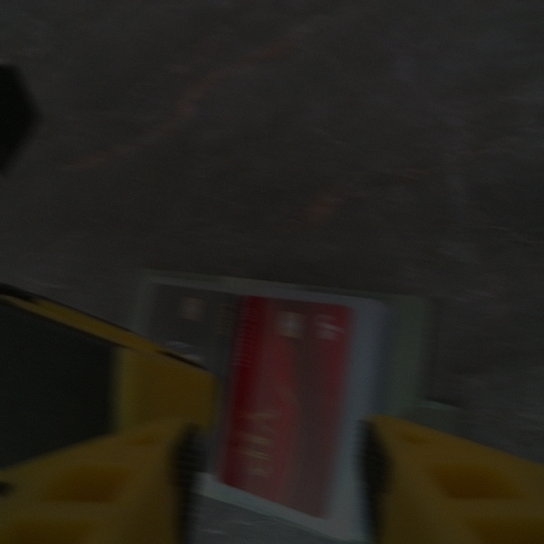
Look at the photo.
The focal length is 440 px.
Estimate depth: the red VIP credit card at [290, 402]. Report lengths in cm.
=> Somewhere near 19.0 cm.
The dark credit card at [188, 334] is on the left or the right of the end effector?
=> Should be left.
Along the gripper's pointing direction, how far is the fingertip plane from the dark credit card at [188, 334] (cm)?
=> 11.8 cm in the pointing direction.
